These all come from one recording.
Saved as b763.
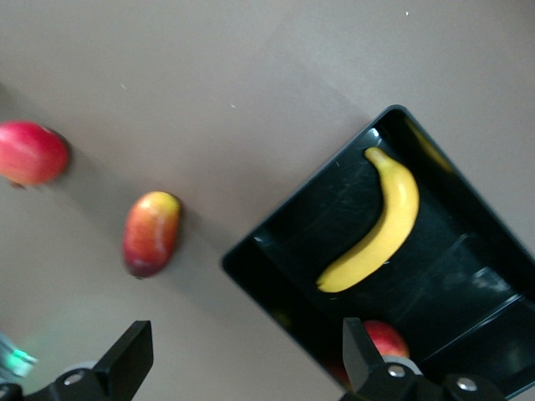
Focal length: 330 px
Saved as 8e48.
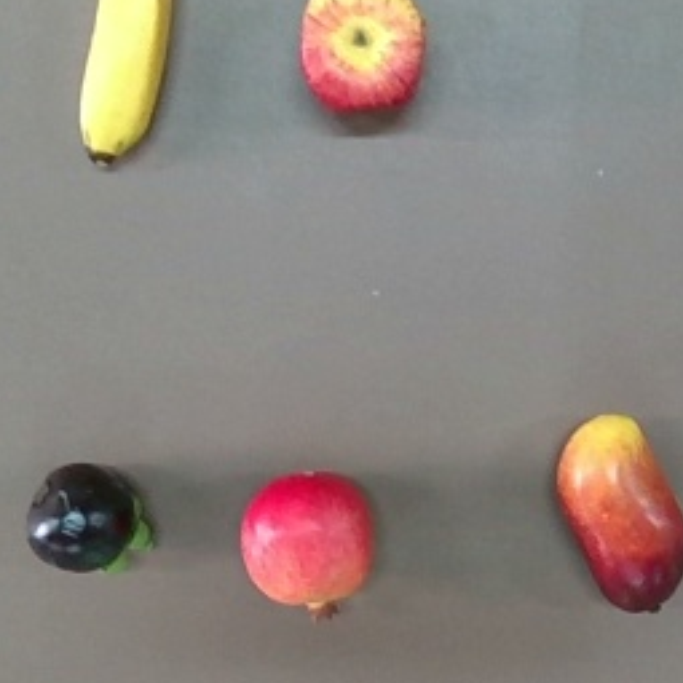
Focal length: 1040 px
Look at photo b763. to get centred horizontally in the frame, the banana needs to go left.
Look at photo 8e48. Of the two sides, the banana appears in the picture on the left.
